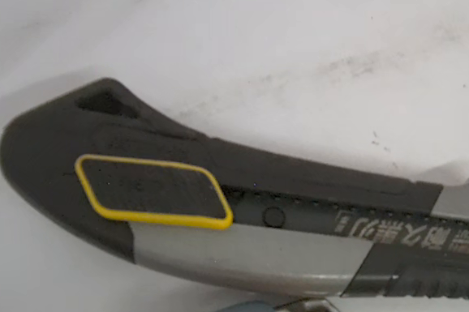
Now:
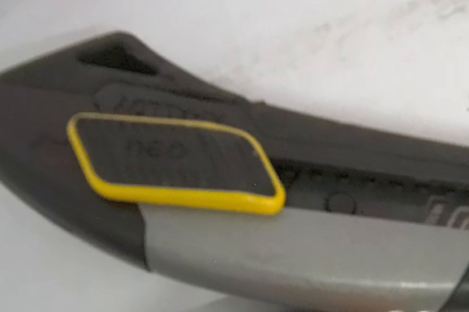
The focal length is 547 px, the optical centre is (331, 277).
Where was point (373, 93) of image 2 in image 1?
[303, 127]
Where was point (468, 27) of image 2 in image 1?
[374, 82]
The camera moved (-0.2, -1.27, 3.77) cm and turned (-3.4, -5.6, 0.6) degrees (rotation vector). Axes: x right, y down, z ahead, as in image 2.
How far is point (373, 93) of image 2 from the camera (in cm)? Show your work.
Same point in image 1: (303, 127)
Lens distortion: small, but non-square pixels can throw off triangulation
Depth by eye: about 11.3 cm
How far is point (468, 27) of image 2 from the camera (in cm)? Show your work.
Same point in image 1: (374, 82)
Lens distortion: small, but non-square pixels can throw off triangulation
Depth by eye: about 11.7 cm
